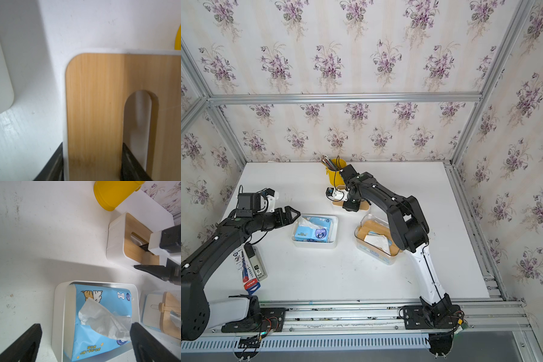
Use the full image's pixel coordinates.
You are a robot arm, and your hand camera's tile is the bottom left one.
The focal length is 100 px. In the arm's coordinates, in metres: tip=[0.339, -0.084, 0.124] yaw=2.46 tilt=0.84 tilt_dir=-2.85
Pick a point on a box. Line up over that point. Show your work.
Box: pixel (115, 243)
Where the gripper would land: (54, 309)
Error right in the picture ≈ 0.137 m
Error up in the picture ≈ 0.144 m
Picture right, in the arm's axes = (cos(yaw), sin(yaw)) = (cos(2.46), sin(2.46)) = (-0.777, 0.630)
Picture up, in the arm's axes = (-sin(yaw), cos(yaw)) = (-0.630, -0.777)
Move = error right × picture right + error up × picture up = 0.137 × (-0.777, 0.630) + 0.144 × (-0.630, -0.777) = (-0.197, -0.026) m
Goal = tip + move = (0.339, -0.084) + (-0.197, -0.026) = (0.142, -0.110) m
Distance to move = √((-0.197)² + (-0.026)²) = 0.199 m
Lined up already (within 0.02 m)? 0.199 ≥ 0.02, so no
